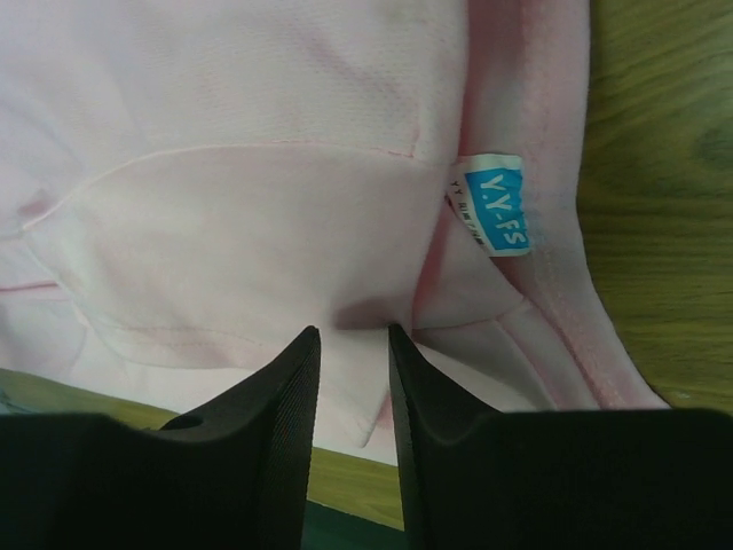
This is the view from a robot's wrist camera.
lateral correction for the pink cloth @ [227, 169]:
3.8 cm left
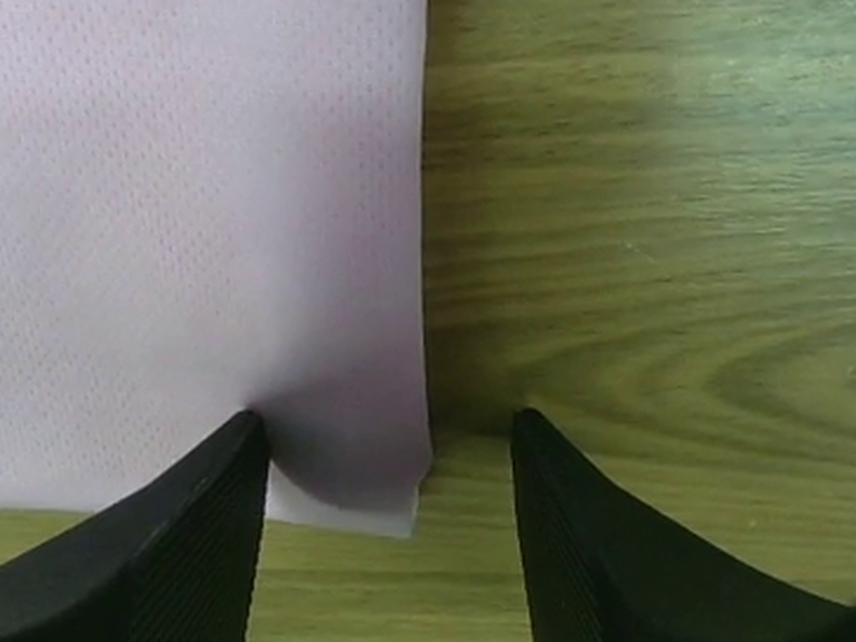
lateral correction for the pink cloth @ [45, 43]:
4.4 cm left
